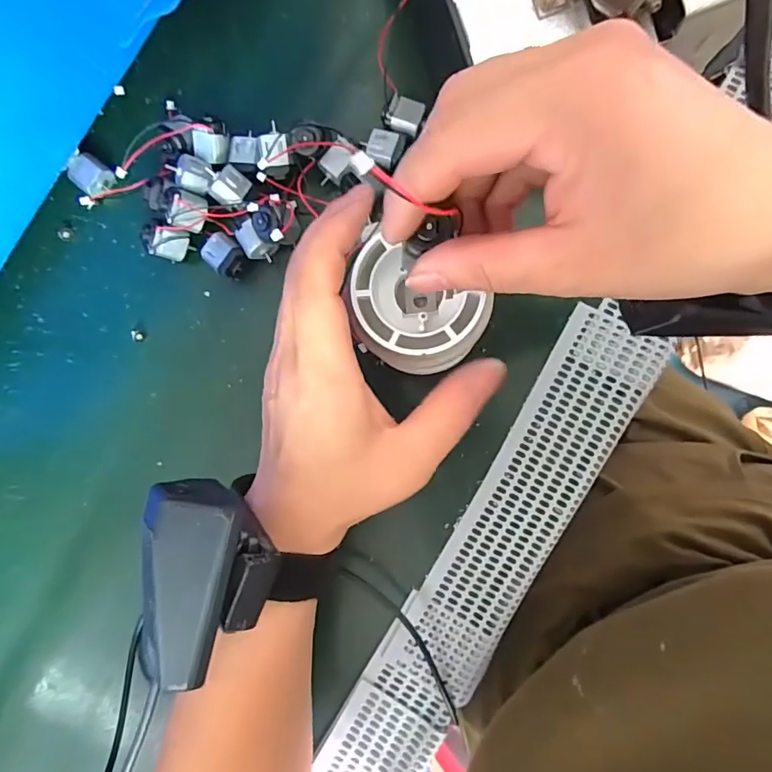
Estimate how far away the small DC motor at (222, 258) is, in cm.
28.3
